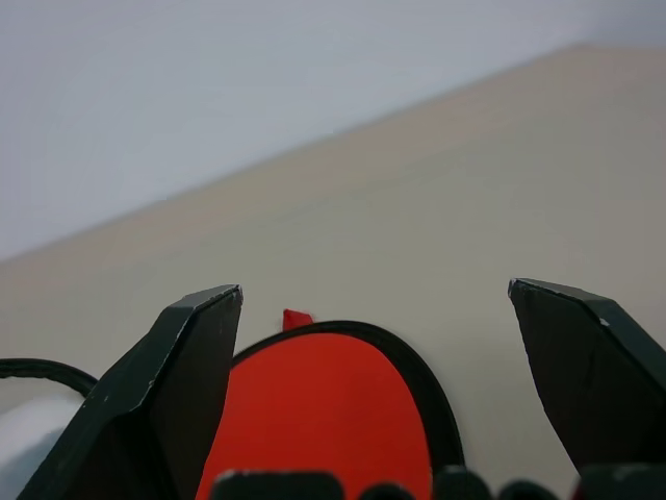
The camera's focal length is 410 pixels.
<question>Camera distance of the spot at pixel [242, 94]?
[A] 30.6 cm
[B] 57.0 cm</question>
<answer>B</answer>
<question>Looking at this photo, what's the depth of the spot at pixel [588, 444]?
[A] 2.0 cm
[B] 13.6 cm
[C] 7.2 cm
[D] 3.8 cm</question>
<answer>C</answer>
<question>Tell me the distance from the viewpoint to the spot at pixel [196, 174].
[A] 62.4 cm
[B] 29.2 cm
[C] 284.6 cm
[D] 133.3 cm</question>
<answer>A</answer>
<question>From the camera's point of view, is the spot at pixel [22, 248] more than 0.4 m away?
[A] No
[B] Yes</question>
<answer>B</answer>
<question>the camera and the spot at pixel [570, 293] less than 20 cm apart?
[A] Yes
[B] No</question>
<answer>A</answer>
